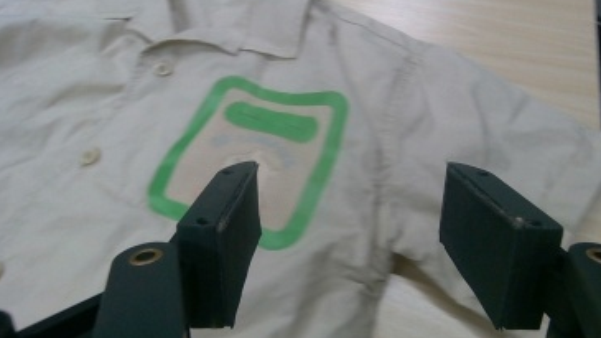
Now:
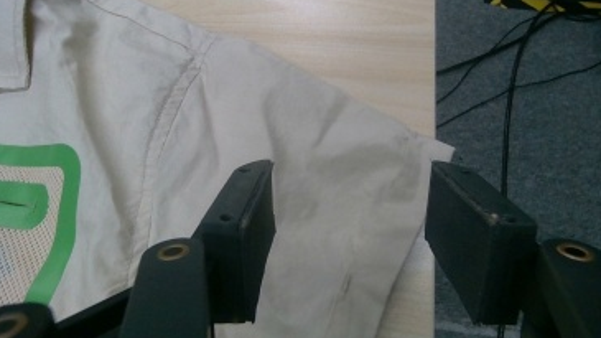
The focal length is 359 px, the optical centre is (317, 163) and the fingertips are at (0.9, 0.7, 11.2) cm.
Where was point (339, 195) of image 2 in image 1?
[527, 159]
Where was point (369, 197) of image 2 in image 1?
[552, 163]
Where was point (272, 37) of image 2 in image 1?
[468, 50]
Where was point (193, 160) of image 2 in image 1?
[419, 118]
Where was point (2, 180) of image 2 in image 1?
[279, 111]
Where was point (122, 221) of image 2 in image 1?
[377, 144]
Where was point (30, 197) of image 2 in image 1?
[303, 123]
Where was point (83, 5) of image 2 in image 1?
[330, 14]
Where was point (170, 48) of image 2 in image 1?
[394, 47]
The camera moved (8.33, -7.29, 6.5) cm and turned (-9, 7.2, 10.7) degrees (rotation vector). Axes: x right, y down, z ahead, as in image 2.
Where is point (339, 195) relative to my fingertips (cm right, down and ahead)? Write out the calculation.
Match in image 1: (527, 159)
Lens distortion: small
With the camera's turn undone = (527, 159) rotated by (9, -7.2, -10.7) degrees = (465, 71)
Disparity in x = 465 - 339 = 126 px
Pixels from centre = 465 - 317 = 148 px
Depth = (focal length · move right - pixels from centre · move ahead) / disparity = (359 · 8.33 - 148 · 6.5) / 126 = (2990.47 - 962) / 126 = 2028.47 / 126 = 16.1 cm
Right of the camera = (x - centre x) · depth / focal length = (339 - 317) · 16.1 / 359 = 1.0 cm
Down from the camera = (y - centre y) · depth / focal length = (195 - 163) · 16.1 / 359 = 1.4 cm
Offset = (right, down, depth) - fingertips = (1.0, 1.4, 16.1) - (0.9, 0.7, 11.2) = (0.1, 0.7, 4.9) cm
If I closed now, would that point be between the fingertips? no
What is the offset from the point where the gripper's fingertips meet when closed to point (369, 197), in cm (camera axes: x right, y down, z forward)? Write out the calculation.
Match in image 1: (552, 163)
Lens distortion: small
With the camera's turn undone = (552, 163) rotated by (9, -7.2, -10.7) degrees = (488, 71)
Disparity in y = 71 - 197 = -126 px
Pixels from centre = 71 - 163 = -92 px
Depth = (focal length · move down - pixels from centre · move ahead) / disparity = (359 · (-7.29) - (-92) · 6.5) / (-126) = (-2617.11 - (-598)) / (-126) = -2019.11 / (-126) = 16.0 cm
Right of the camera = (x - centre x) · depth / focal length = (369 - 317) · 16.0 / 359 = 2.3 cm
Down from the camera = (y - centre y) · depth / focal length = (197 - 163) · 16.0 / 359 = 1.5 cm
Offset = (right, down, depth) - fingertips = (2.3, 1.5, 16.0) - (0.9, 0.7, 11.2) = (1.4, 0.8, 4.8) cm
If I closed now, would that point be between the fingertips? no
